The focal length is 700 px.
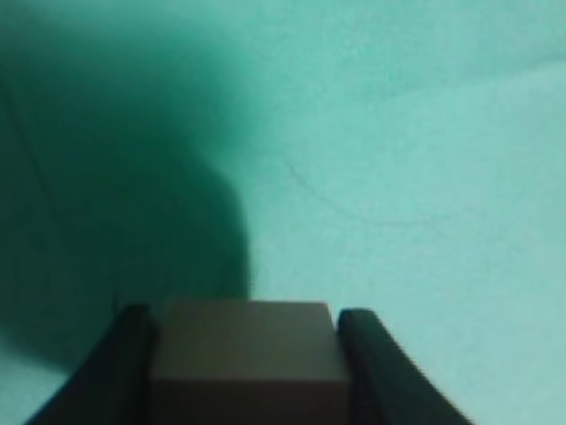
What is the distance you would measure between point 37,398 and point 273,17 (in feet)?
0.296

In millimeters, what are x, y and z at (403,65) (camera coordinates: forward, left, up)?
(151, -26, 32)

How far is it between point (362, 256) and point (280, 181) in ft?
0.083

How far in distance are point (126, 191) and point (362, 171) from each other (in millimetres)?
51

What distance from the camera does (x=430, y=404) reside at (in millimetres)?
90

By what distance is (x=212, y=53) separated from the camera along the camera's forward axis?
0.139 meters

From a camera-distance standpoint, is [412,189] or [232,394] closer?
[232,394]

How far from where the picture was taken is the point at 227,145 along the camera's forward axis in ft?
0.471

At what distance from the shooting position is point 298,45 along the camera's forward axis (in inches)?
5.67

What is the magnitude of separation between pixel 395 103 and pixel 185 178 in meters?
0.048

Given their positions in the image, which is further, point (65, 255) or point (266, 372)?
point (65, 255)

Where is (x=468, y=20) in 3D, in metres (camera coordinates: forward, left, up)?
(0.154, -0.041, 0.042)

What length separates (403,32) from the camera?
5.91 inches

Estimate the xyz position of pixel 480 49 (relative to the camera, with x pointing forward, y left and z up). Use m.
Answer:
(0.156, -0.044, 0.036)

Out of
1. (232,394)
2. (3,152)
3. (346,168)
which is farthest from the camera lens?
(346,168)

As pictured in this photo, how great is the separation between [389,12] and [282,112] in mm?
32

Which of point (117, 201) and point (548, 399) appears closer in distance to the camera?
point (117, 201)

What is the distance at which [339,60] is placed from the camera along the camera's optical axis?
14.7cm

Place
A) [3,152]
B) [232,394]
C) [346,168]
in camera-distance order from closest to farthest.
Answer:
1. [232,394]
2. [3,152]
3. [346,168]

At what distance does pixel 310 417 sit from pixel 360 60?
0.078 meters

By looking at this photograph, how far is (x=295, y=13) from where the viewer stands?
0.468ft

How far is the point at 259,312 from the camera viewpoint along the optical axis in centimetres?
12.0

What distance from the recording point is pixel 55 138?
0.134 meters
